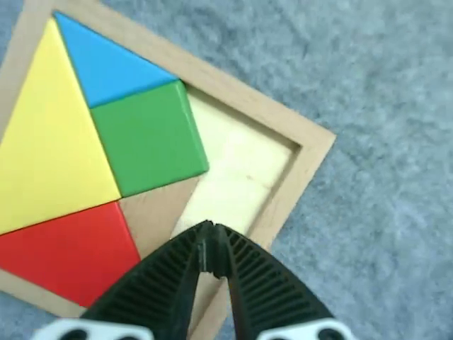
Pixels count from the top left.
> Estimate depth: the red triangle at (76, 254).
approximately 5.1 inches
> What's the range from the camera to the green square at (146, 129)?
approximately 4.7 inches
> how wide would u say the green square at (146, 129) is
approximately 1.4 inches
